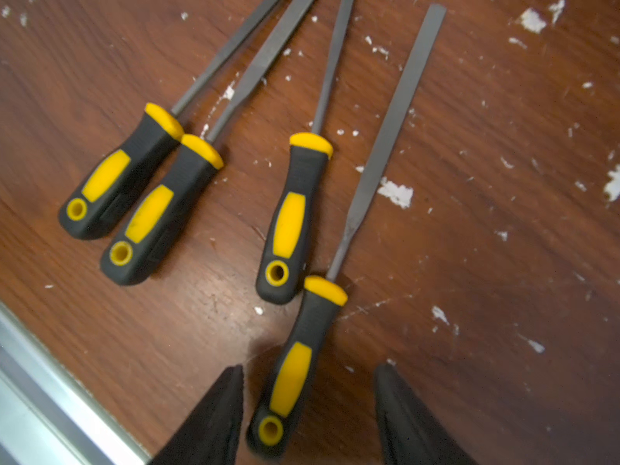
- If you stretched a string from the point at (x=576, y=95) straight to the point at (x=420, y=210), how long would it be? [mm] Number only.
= 77
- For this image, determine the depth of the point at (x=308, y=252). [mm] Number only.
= 110
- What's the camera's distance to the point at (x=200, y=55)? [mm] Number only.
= 121
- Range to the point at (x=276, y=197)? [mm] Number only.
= 114
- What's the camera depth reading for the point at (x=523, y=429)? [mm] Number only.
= 103
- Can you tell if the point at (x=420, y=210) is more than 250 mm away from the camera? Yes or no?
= no
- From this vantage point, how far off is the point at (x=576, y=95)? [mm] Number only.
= 115
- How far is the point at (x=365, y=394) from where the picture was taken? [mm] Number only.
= 105
